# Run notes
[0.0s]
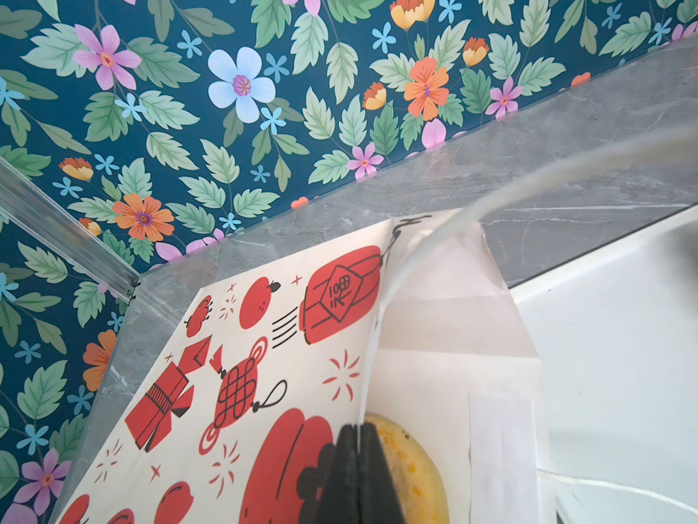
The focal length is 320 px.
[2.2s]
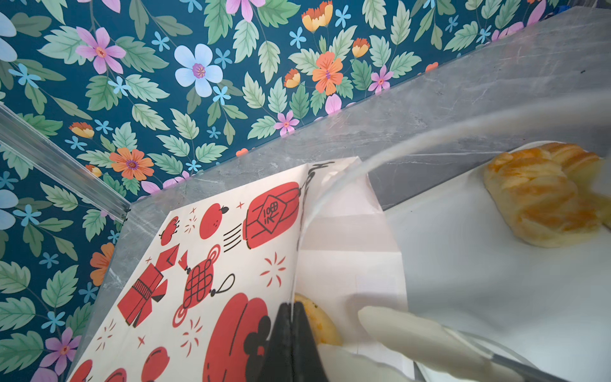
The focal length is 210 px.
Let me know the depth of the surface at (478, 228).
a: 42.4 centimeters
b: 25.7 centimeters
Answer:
b
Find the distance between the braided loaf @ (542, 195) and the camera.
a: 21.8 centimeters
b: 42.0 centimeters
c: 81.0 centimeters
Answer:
a
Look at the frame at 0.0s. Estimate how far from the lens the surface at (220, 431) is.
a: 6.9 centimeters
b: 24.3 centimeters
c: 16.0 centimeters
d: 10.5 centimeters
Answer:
c
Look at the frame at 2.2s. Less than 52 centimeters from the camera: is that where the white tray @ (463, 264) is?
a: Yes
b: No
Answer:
a
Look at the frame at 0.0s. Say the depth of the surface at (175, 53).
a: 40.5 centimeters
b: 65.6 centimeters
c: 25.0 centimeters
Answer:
a
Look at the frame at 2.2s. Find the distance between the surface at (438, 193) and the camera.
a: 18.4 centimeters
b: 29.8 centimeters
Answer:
b
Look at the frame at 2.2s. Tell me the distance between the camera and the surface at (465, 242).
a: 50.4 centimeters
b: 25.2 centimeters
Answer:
b
